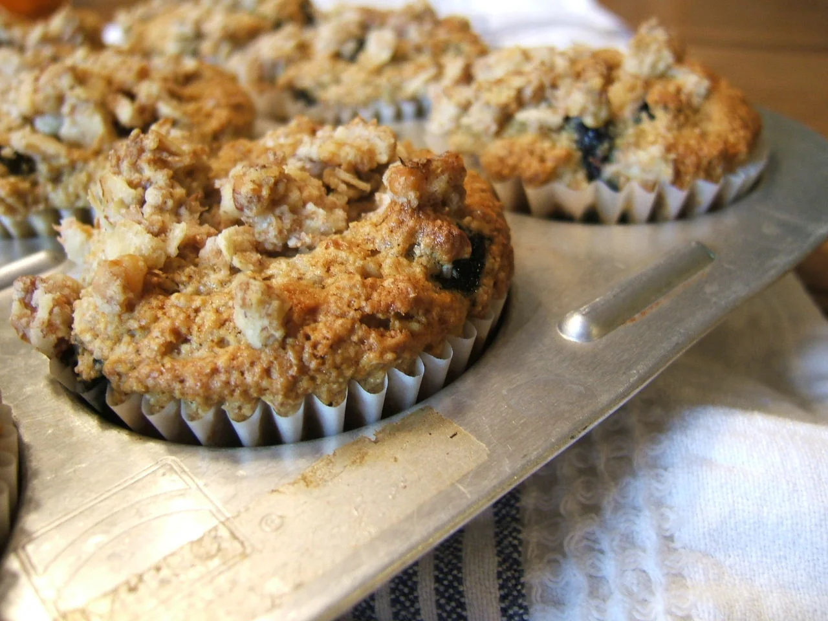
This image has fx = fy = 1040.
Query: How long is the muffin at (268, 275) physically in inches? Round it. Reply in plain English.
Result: Looks like 3 inches.
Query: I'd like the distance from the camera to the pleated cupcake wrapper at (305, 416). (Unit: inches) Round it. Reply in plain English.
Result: 6 inches or so.
